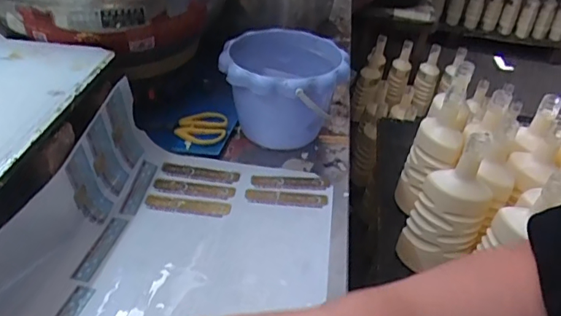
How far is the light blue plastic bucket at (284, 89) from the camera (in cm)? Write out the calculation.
Opposite edges: (218, 68), (350, 68)
Actual span ≈ 17.2 cm
Apparent span = 350 - 218 = 132 px
Focal length ≈ 490 px
Depth = focal length * actual span / apparent span = 490 * 17.2 / 132 = 63.8 cm
